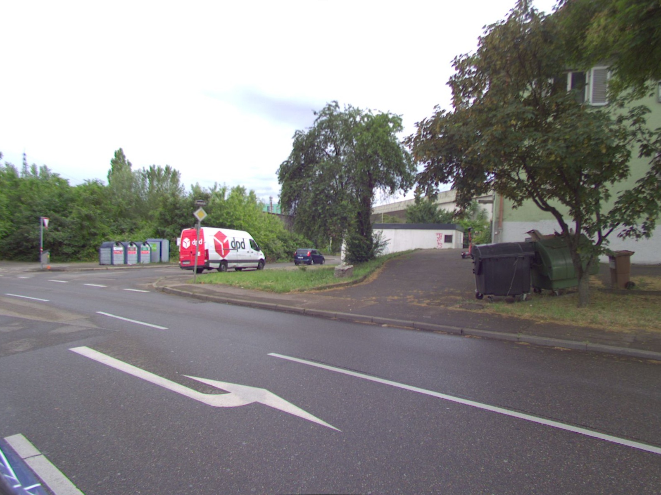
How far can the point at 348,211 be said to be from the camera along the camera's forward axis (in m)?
15.9

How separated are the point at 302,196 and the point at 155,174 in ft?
98.3

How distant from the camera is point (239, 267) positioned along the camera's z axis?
998 inches

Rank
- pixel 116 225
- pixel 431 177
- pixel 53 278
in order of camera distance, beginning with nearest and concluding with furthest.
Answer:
1. pixel 431 177
2. pixel 53 278
3. pixel 116 225

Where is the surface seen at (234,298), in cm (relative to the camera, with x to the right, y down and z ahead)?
(-286, 148, 1221)

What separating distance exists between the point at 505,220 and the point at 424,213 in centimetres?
3041

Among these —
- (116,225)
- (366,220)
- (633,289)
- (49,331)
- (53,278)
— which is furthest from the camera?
(116,225)

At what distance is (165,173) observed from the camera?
42.8 metres

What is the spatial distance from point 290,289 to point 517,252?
672 cm

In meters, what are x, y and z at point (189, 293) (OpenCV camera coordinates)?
(-4.65, 1.47, 13.51)

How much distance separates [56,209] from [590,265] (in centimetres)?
4276

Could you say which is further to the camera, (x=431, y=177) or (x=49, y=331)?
(x=431, y=177)

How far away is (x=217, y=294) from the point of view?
13.1 m

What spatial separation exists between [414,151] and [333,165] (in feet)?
26.9

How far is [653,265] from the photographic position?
14.1 meters

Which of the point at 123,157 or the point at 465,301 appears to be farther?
the point at 123,157

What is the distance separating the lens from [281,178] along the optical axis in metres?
18.5

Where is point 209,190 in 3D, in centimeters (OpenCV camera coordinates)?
(-1386, -637, 4706)

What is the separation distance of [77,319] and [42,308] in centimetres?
224

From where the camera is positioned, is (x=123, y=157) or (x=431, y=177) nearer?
(x=431, y=177)

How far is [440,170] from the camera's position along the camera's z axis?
336 inches

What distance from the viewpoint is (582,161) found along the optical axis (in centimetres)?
837

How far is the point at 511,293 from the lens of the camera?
9.99 meters
